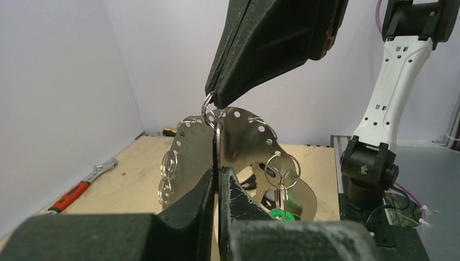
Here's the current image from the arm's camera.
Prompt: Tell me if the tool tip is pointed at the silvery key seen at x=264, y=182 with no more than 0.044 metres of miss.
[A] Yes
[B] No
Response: A

